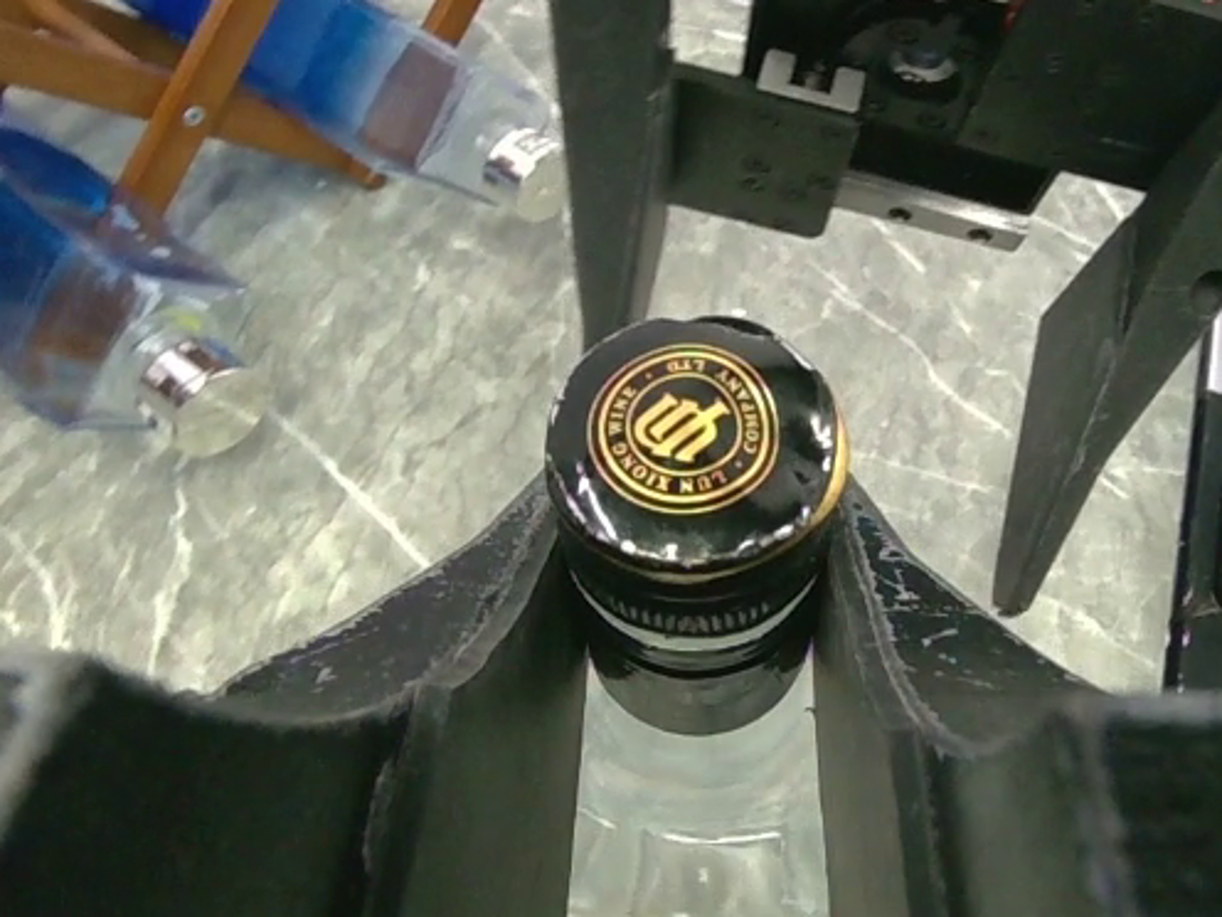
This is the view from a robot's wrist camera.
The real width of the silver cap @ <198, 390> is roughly 37 millimeters.
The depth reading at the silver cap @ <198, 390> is 338 millimeters.
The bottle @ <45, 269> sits 347 millimeters from the camera.
